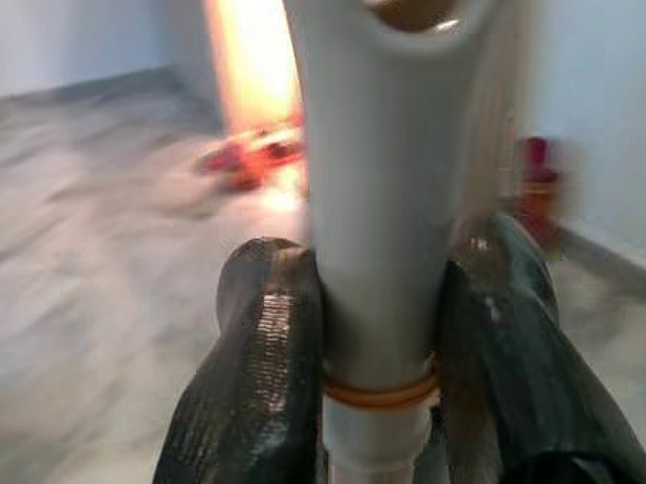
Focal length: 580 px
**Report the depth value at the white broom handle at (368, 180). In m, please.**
approx. 0.07 m

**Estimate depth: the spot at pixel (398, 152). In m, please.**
approx. 0.07 m

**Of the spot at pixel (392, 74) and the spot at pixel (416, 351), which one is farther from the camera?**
the spot at pixel (416, 351)

